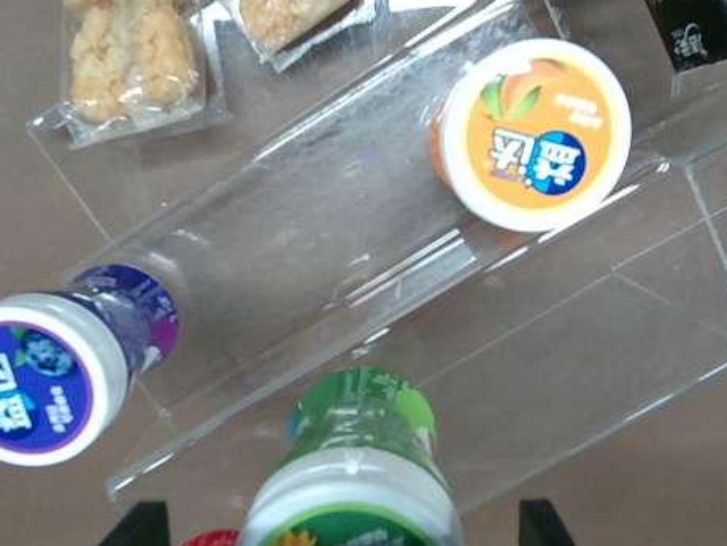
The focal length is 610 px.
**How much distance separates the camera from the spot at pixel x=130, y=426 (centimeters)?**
38.2 cm

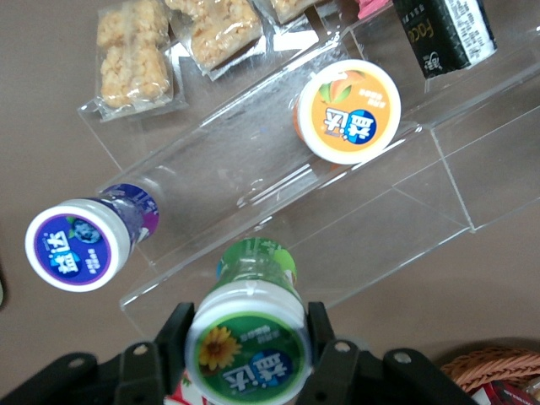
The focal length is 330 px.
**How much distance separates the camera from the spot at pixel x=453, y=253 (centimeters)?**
37.3 cm

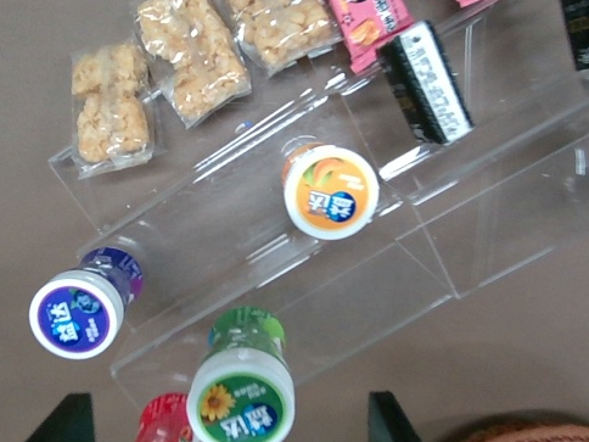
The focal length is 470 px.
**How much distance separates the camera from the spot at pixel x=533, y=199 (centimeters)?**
46.1 cm

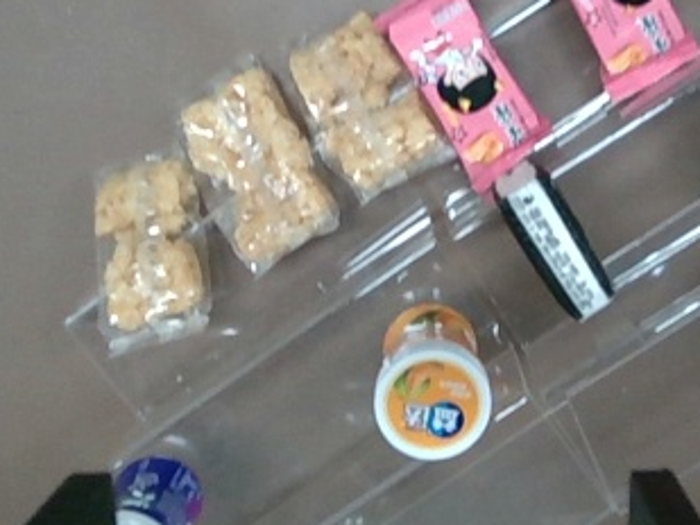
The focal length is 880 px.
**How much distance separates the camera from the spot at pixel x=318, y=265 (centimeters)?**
57.7 cm

